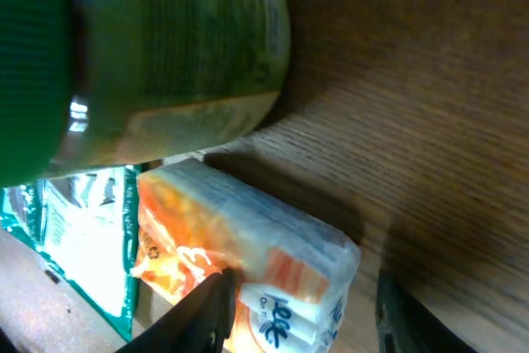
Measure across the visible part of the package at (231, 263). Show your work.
Physical size ≈ 7.6 cm
Endpoints: (139, 218), (341, 318)
Size in the image = √((341 − 139)² + (318 − 218)²) = 225 px
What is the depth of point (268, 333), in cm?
9.2
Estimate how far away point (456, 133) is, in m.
0.08
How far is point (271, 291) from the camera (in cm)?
8.8
